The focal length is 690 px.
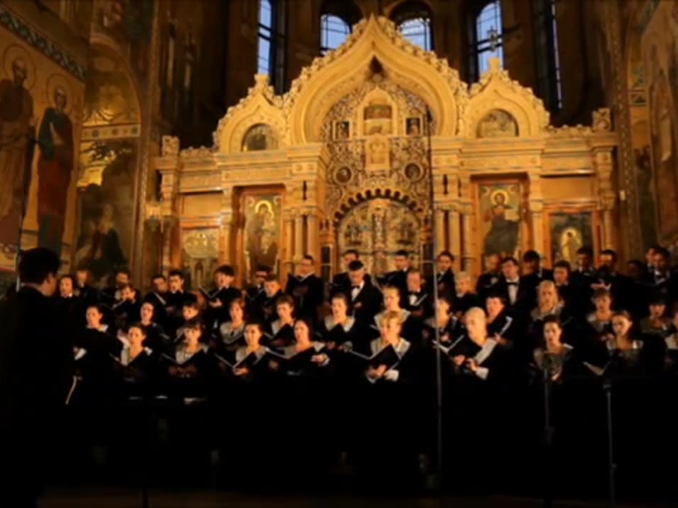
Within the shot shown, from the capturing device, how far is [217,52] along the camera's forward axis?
51.5 ft

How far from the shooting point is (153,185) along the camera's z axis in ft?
40.7

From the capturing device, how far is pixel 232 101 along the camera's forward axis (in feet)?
51.5

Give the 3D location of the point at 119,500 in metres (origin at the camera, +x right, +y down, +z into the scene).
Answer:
(-1.41, 1.59, 4.50)

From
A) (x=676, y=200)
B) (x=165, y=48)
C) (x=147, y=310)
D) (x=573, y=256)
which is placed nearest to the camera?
(x=147, y=310)

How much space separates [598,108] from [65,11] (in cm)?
915

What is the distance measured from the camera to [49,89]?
9.86 meters

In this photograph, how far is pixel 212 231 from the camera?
12.2 meters

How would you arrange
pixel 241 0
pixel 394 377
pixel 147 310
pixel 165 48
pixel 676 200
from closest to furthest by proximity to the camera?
pixel 394 377, pixel 147 310, pixel 676 200, pixel 165 48, pixel 241 0

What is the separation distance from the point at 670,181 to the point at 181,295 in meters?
6.26

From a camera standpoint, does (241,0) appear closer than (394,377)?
No

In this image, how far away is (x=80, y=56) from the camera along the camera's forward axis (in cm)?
1066

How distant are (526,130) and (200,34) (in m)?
7.46

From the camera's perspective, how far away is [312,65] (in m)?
12.1

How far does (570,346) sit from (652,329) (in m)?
1.40

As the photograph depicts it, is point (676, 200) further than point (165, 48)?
No

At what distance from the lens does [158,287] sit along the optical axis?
8.57 meters

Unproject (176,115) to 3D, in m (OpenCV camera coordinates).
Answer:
(-3.15, -2.70, 13.54)

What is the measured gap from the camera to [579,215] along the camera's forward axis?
11092mm

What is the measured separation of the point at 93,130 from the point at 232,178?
273cm

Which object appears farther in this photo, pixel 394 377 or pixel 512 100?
pixel 512 100

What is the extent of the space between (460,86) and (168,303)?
6.26 meters

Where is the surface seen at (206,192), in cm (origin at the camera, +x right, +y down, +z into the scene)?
(-235, -110, 1239)
